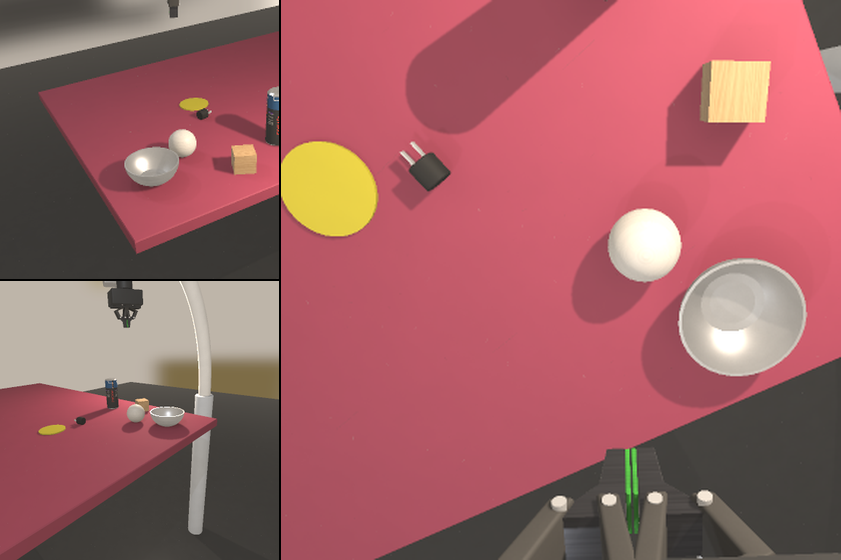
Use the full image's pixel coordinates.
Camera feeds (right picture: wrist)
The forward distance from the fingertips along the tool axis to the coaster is 32.0 centimetres.
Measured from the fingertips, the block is 32.0 centimetres away.
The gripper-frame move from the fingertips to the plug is 17.2 centimetres left, 7.6 centimetres up and 29.6 centimetres forward.
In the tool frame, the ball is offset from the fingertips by 1.8 centimetres right, 1.6 centimetres up and 25.9 centimetres forward.
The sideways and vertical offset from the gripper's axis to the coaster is 27.4 centimetres left and 5.6 centimetres up.
